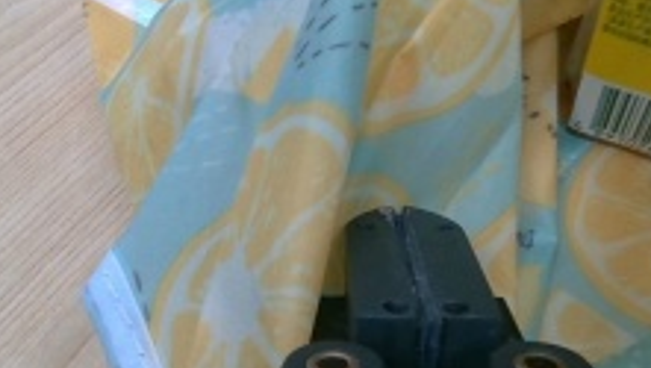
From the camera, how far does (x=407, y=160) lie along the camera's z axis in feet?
0.36

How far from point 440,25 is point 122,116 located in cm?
8.6

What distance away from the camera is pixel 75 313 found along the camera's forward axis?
152mm

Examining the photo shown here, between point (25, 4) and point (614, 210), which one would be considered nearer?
point (614, 210)

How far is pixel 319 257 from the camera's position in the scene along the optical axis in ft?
0.31

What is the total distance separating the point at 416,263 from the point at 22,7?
6.72 inches

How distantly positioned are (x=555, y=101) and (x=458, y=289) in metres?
0.08

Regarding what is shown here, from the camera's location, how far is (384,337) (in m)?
0.08

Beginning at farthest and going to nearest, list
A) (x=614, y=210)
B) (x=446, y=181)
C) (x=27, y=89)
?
(x=27, y=89) → (x=614, y=210) → (x=446, y=181)

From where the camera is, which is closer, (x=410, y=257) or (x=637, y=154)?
(x=410, y=257)

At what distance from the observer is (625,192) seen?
0.14 m

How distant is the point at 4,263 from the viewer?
162 millimetres

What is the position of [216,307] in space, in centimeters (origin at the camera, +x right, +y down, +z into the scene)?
(-1.8, 2.1, 10.5)

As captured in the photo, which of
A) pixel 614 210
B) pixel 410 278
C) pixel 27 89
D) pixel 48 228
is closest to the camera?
pixel 410 278

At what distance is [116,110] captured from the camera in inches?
6.62

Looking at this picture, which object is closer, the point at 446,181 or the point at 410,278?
the point at 410,278

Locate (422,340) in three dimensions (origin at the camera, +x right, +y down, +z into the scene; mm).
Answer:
(12, 20, 79)

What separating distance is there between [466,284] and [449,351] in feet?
0.04

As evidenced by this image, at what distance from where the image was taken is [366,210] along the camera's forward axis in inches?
4.41

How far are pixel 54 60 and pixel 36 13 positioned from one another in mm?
22

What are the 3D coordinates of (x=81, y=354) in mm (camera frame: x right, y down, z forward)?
(-57, 40, 147)

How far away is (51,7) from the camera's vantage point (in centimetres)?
20.3

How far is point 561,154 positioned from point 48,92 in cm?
14.1
